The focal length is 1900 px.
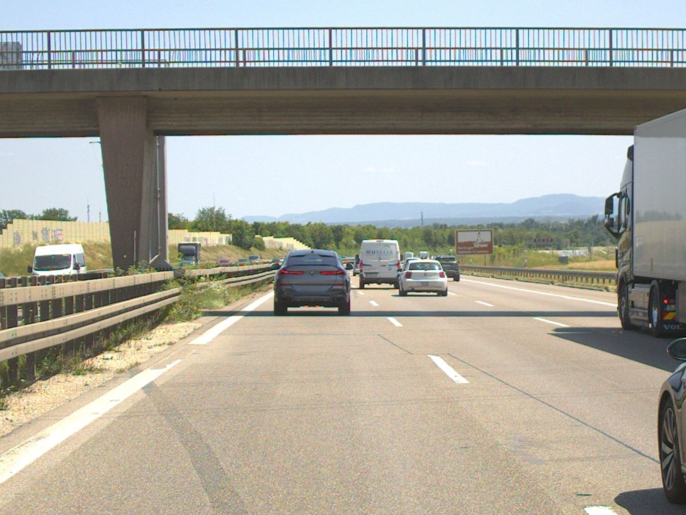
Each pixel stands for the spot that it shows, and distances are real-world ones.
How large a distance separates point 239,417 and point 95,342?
440 inches

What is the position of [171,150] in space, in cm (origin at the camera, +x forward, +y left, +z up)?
(5879, 527, 328)

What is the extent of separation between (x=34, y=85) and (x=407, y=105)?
9.66 meters

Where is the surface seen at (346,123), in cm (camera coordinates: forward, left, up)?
(4973, -8, 346)

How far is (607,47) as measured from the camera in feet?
160

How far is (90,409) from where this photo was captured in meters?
19.3

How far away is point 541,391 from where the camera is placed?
22.1m

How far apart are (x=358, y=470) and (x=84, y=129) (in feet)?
121

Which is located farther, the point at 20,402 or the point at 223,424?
the point at 20,402

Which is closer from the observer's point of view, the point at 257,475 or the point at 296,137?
the point at 257,475

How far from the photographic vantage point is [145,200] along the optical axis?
49475mm

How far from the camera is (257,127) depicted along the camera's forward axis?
163 ft

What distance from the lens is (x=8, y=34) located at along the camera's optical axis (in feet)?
160

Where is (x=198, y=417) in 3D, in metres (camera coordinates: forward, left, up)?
(18.48, 1.41, -1.55)

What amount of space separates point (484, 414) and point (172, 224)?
40724 mm

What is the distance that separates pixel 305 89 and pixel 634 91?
8.38 metres

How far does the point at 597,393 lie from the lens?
21806 mm

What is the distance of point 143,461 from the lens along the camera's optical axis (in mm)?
14423

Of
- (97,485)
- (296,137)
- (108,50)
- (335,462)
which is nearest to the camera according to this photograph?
(97,485)

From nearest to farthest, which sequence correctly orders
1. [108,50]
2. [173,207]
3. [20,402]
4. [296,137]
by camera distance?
[20,402], [108,50], [296,137], [173,207]

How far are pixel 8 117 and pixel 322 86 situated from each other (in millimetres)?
8289

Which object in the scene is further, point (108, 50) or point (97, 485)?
point (108, 50)

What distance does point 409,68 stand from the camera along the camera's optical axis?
48.6 metres
